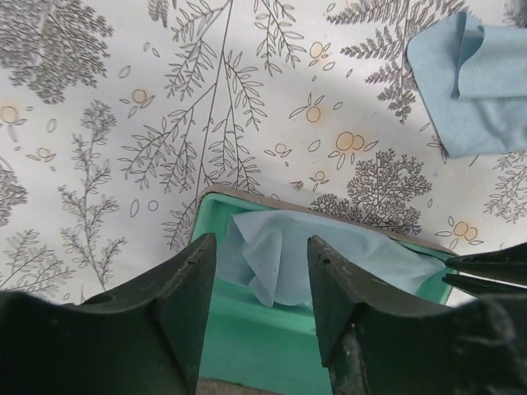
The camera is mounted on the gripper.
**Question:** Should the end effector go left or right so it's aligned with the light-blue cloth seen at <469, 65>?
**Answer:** I'd say right.

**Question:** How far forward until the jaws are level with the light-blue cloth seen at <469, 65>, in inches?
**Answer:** The light-blue cloth seen at <469, 65>: 3.4 in.

